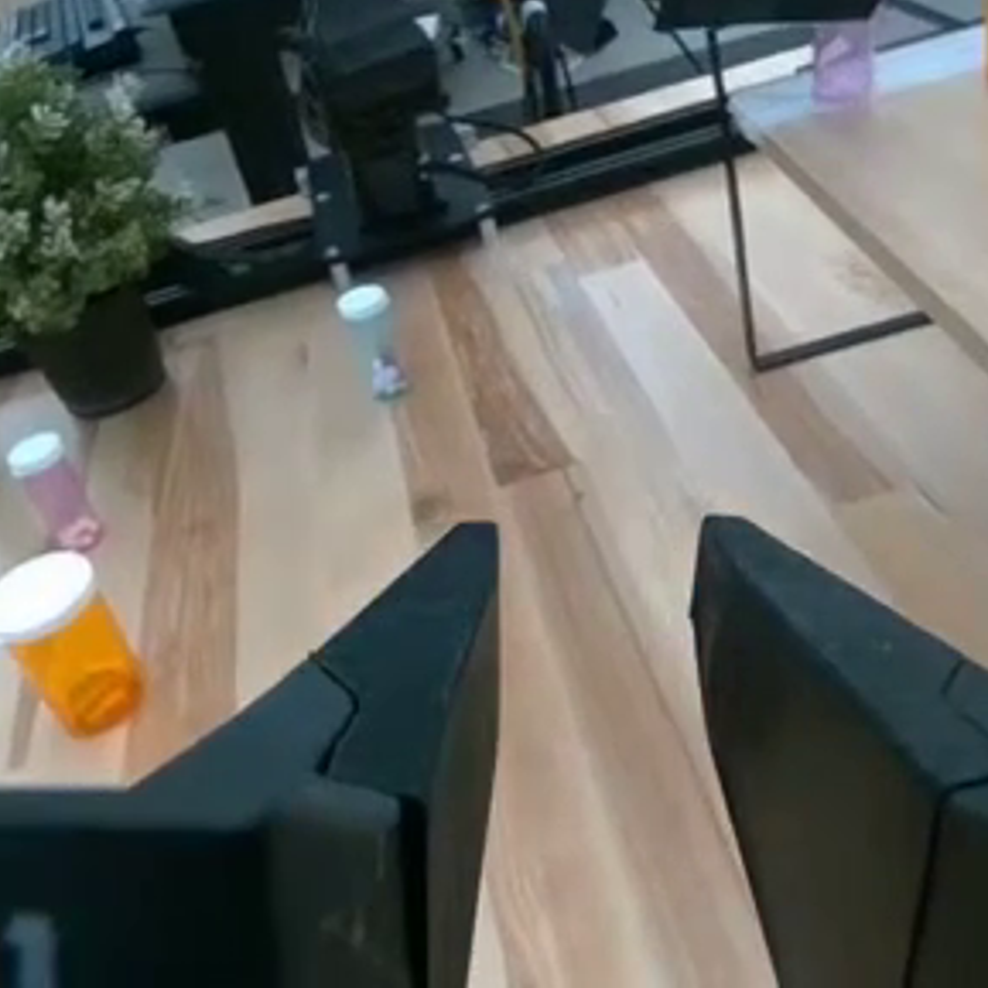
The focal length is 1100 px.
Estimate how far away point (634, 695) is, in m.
0.411
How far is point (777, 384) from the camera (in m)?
0.554
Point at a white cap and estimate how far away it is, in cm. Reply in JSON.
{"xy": [39, 596], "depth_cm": 43.5}
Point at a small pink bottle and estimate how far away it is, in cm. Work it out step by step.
Pixel: (39, 459)
Opposite edges: (27, 437), (88, 548)
Size in the image = sqrt((88 - 27)^2 + (548 - 437)^2) = 127 px
Real size ≈ 6.8 cm
Depth = focal length * real size / size in the image = 1100 * 6.8 / 127 = 58.9 cm
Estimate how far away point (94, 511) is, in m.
0.602
